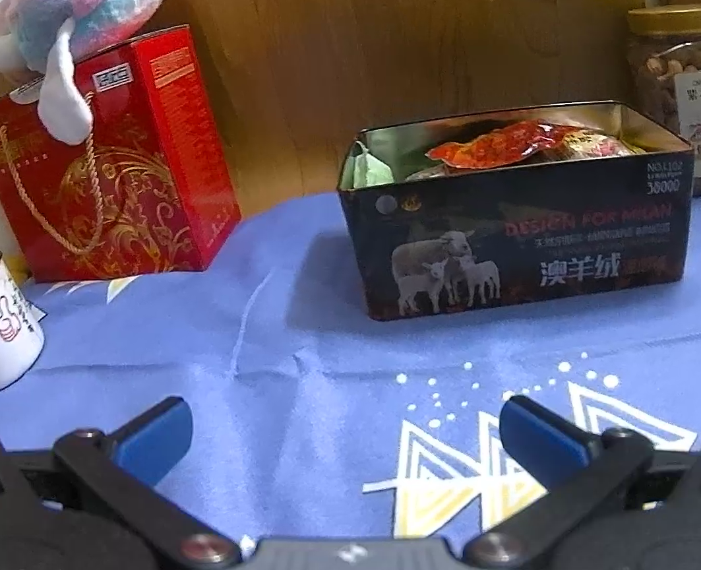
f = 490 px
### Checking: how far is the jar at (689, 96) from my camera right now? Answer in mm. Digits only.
289

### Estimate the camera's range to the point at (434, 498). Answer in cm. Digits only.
18.5

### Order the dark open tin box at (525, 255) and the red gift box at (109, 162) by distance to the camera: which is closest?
dark open tin box

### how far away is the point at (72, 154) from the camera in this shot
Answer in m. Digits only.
0.344

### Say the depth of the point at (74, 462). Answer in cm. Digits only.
7.7

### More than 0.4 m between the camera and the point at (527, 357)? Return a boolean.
false

